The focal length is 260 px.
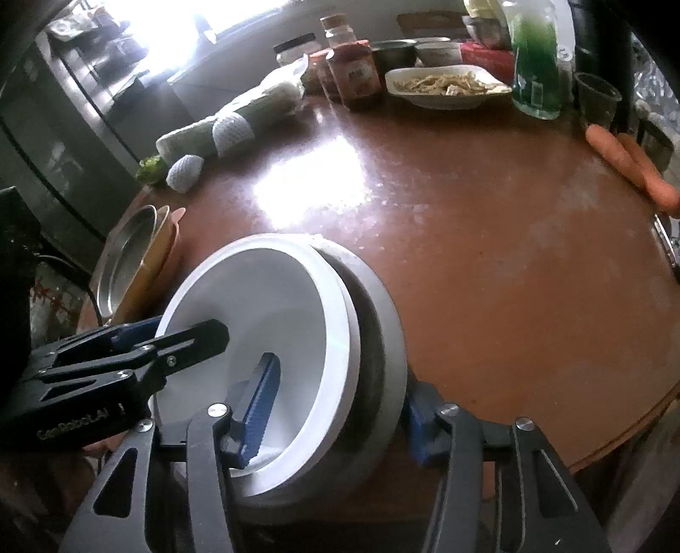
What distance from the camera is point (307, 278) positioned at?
0.103 metres

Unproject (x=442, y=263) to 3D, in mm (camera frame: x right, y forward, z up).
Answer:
(66, 152, 17)

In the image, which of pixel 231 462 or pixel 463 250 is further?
pixel 463 250

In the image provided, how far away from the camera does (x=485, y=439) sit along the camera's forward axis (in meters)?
0.063

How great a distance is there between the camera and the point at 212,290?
0.126 m

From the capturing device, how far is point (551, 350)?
0.104 m

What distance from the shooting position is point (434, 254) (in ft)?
0.517

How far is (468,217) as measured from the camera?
163mm

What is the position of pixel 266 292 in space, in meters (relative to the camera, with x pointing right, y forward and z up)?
(-0.035, 0.130, -0.001)

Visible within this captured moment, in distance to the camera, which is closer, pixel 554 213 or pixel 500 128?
pixel 554 213

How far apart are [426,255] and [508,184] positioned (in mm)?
103

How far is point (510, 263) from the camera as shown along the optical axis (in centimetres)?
13.6

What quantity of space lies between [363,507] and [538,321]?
5.37 inches

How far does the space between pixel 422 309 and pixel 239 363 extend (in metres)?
0.107

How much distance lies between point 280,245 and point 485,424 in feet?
0.338

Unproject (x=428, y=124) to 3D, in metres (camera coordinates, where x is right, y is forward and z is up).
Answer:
(0.105, 0.240, 0.187)

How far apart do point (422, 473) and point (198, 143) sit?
511 mm

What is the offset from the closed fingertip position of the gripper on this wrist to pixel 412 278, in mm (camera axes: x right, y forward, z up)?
(45, 25, 44)

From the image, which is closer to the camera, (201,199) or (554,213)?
(554,213)

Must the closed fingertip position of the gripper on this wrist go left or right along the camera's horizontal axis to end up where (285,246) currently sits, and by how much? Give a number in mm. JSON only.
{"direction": "left", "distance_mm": 21}

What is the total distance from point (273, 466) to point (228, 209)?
0.272m

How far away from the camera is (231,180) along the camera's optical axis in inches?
12.14

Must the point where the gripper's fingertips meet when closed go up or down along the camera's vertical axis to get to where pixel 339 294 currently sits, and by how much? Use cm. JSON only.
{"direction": "up", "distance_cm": 3.5}

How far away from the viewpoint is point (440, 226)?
0.547 ft

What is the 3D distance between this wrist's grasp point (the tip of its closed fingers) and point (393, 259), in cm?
7.6

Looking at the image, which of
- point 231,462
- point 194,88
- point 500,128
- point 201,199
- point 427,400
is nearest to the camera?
point 231,462

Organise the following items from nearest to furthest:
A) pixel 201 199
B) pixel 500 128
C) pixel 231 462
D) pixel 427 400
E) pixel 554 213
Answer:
pixel 231 462
pixel 427 400
pixel 554 213
pixel 500 128
pixel 201 199
